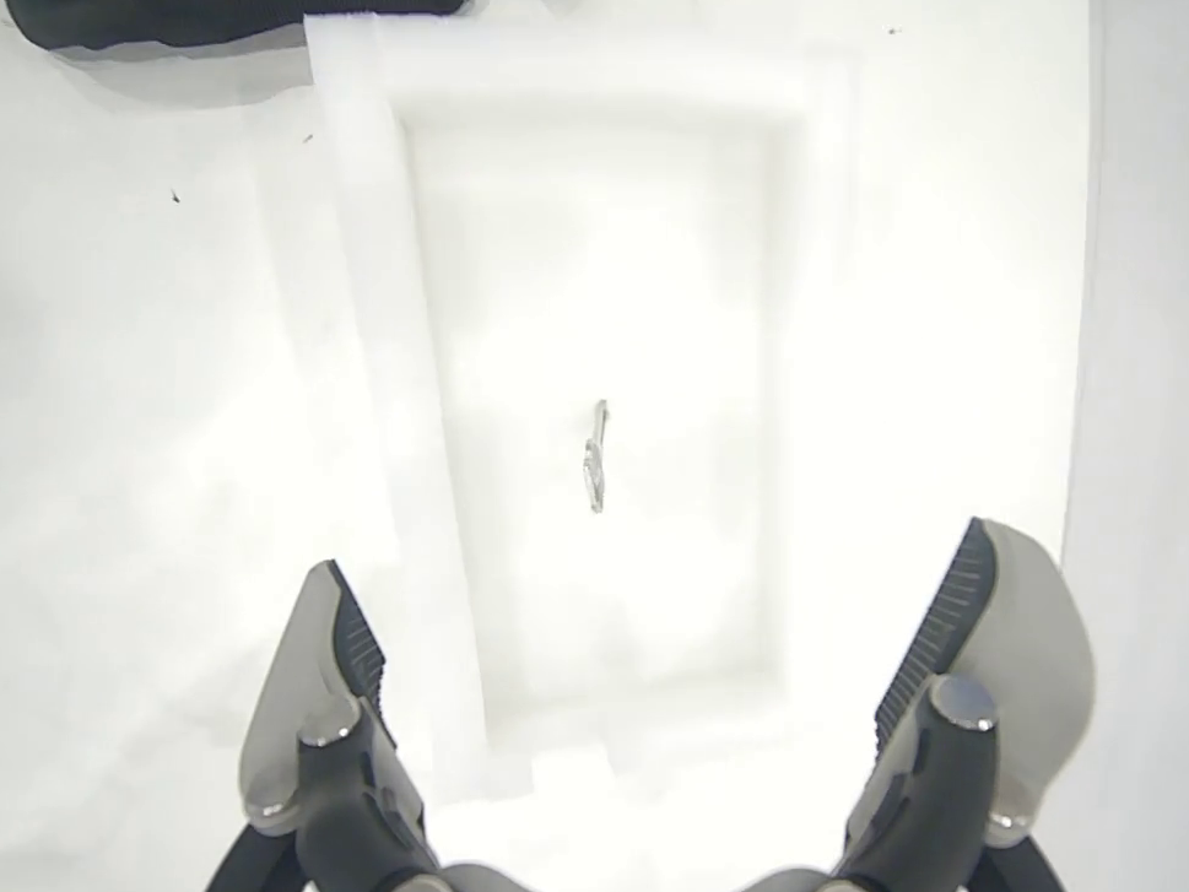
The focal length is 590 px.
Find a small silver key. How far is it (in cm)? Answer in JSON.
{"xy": [595, 455], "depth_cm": 21.7}
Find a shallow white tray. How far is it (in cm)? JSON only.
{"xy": [374, 275], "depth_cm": 19.2}
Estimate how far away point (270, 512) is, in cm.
21.1
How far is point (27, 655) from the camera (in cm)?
19.6
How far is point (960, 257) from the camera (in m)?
0.25
